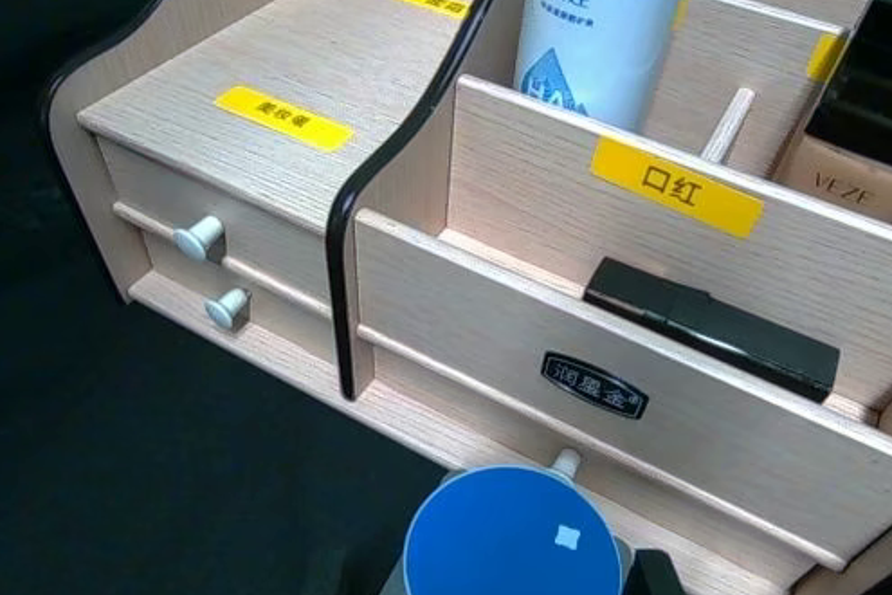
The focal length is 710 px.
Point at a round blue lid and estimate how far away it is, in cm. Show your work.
Position in the image: (510, 556)
Edge pixels: (404, 571), (620, 571)
Size in the image = 620 − 404 = 216 px
True size ≈ 5.2 cm
Distance from the camera = focal length × true size ÷ size in the image = 710 × 5.2 ÷ 216 = 17.1 cm
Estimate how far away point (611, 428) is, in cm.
20.2
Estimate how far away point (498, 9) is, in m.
0.224
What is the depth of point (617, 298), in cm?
21.8
